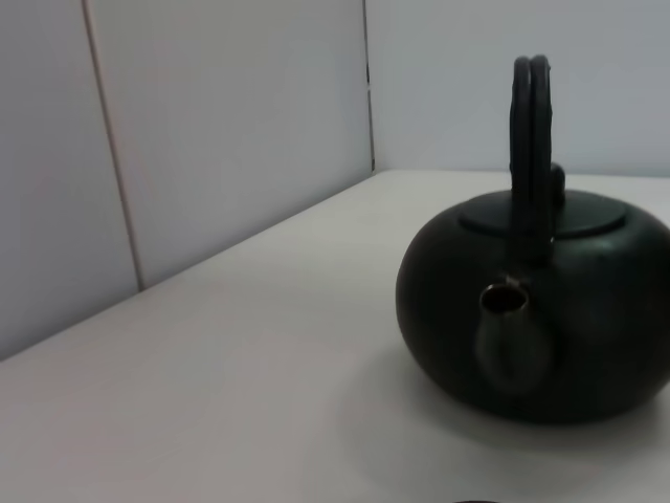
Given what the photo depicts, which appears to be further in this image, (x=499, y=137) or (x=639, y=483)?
(x=499, y=137)

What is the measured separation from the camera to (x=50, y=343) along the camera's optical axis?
1.367ft

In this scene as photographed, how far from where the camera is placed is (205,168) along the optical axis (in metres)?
0.541

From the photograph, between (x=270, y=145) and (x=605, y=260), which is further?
(x=270, y=145)

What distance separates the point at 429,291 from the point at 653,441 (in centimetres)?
11.1

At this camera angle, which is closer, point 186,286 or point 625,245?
point 625,245

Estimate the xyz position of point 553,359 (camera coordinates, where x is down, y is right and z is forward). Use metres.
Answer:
(0.041, 0.088, 0.250)

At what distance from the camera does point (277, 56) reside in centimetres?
61.4

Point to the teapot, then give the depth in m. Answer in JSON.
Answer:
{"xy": [544, 325], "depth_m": 0.248}

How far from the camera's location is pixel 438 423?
29.4 centimetres

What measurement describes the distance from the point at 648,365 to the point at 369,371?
138 millimetres

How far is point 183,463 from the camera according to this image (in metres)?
0.285

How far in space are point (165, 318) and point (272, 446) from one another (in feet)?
0.584

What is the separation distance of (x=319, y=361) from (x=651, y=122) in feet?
1.580

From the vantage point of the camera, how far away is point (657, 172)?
664 millimetres

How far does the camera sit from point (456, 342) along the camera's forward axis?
0.273 m

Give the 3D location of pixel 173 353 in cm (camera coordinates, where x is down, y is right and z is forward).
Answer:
(6.0, -9.3, 38.7)

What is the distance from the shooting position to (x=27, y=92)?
396 millimetres
